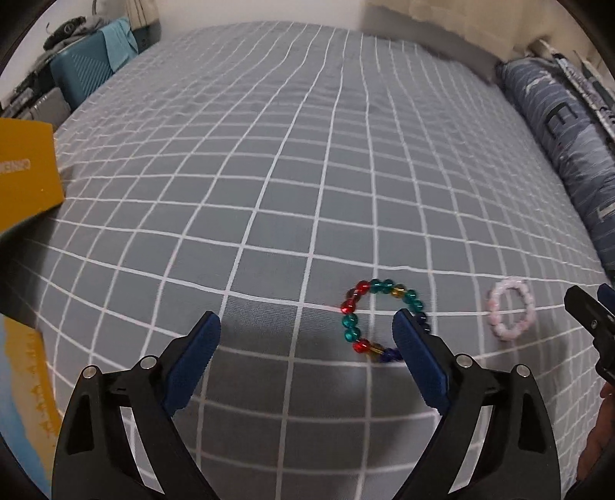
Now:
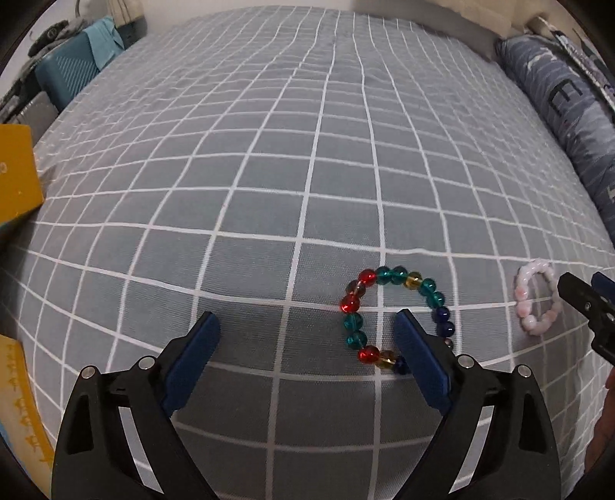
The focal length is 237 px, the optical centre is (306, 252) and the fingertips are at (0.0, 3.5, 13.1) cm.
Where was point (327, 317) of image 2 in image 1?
[330, 316]
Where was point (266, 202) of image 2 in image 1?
[283, 223]
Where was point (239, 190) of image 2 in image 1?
[261, 211]
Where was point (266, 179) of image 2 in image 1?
[283, 203]
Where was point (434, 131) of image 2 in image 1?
[427, 161]
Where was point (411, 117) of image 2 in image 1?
[408, 146]
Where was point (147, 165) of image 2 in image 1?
[174, 179]
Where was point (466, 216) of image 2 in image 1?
[448, 239]
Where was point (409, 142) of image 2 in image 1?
[404, 172]
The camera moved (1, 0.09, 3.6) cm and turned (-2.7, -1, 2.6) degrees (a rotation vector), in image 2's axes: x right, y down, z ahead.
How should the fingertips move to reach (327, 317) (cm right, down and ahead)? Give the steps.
In image 1: (330, 316)
Lens distortion: small
Without the rotation = (330, 316) rotated by (2.7, 1, -2.6) degrees = (336, 303)
Disparity in y = 303 - 317 = -14 px
Pixels from centre = 303 - 252 = 51 px
Depth = (focal length * move down - pixels from centre * move ahead) / disparity = (237 * 0.09 - 51 * 3.6) / (-14) = (21.33 - 183.6) / (-14) = -162.27 / (-14) = 11.6 cm
Right of the camera = (x - centre x) * depth / focal length = (327 - 306) * 11.6 / 237 = 1.0 cm
Down from the camera = (y - centre y) * depth / focal length = (317 - 252) * 11.6 / 237 = 3.2 cm
From the fingertips = (right, down, depth) - fingertips = (1.0, 3.2, 11.6) - (0.0, 3.5, 13.1) = (1.0, -0.3, -1.5) cm
Between the fingers? yes
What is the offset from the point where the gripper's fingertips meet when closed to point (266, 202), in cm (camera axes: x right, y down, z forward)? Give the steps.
In image 1: (283, 223)
Lens distortion: too large to triangulate
Depth ≈ 14.8 cm
Right of the camera = (x - centre x) * depth / focal length = (266 - 306) * 14.8 / 237 = -2.5 cm
Down from the camera = (y - centre y) * depth / focal length = (202 - 252) * 14.8 / 237 = -3.1 cm
From the fingertips = (right, down, depth) - fingertips = (-2.5, -3.1, 14.8) - (0.0, 3.5, 13.1) = (-2.5, -6.6, 1.7) cm
Between the fingers? no
